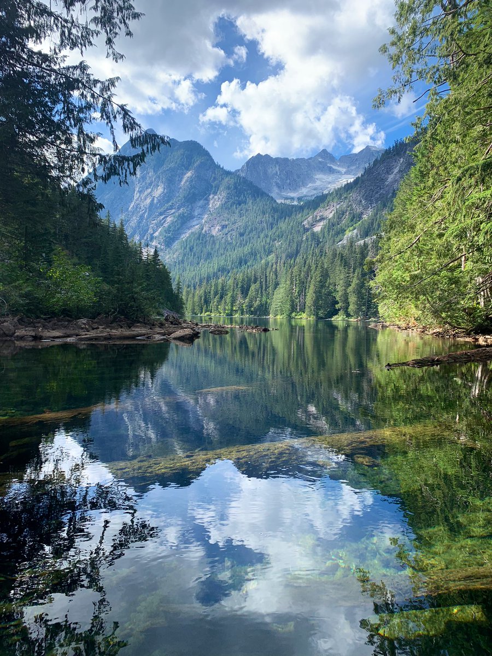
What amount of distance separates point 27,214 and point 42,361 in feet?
38.4

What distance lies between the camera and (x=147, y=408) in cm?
1075

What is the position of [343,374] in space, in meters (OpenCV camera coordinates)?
(4.77, 2.26, 16.92)

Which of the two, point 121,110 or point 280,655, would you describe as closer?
point 280,655

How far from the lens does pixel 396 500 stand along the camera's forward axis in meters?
5.17

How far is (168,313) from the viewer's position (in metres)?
64.4

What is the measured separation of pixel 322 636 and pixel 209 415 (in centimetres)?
749

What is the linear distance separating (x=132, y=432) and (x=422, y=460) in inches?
251

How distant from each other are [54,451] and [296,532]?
5.08 meters

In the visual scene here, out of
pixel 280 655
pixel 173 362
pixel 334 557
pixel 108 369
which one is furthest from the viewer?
pixel 173 362

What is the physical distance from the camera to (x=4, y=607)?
117 inches

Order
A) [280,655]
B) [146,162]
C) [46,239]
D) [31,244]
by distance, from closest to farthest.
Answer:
[280,655]
[146,162]
[31,244]
[46,239]

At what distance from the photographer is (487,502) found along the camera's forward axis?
482 cm

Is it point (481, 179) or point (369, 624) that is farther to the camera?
point (481, 179)

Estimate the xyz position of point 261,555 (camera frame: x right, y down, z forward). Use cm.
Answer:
(18, 264, 401)

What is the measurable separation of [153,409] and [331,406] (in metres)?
5.57

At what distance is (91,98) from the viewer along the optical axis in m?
9.06

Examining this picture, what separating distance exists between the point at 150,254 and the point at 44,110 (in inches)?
2310

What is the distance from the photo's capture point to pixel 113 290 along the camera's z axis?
39281mm

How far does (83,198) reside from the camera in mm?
9383

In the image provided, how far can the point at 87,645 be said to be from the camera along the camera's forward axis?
271 cm

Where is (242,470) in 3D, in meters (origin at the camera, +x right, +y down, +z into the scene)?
(-0.06, 2.69, 6.50)

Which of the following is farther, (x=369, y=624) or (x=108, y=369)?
(x=108, y=369)
